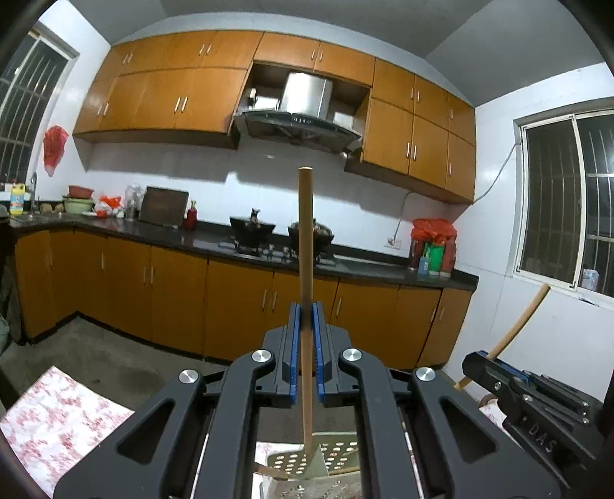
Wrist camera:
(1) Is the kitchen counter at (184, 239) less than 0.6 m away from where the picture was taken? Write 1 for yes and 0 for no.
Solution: 0
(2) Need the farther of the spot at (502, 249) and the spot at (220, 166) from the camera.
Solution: That would be the spot at (220, 166).
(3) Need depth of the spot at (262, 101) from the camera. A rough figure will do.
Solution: 1.7 m or so.
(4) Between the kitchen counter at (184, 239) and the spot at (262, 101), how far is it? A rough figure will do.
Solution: Looks like 1.3 m.
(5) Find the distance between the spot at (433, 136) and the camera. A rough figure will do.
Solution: Depth: 1.6 m.
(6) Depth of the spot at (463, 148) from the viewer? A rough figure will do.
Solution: The depth is 1.6 m.
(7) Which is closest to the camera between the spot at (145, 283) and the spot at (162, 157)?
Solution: The spot at (145, 283), by the look of it.
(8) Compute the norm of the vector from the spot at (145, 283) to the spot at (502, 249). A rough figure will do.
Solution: roughly 2.5 m
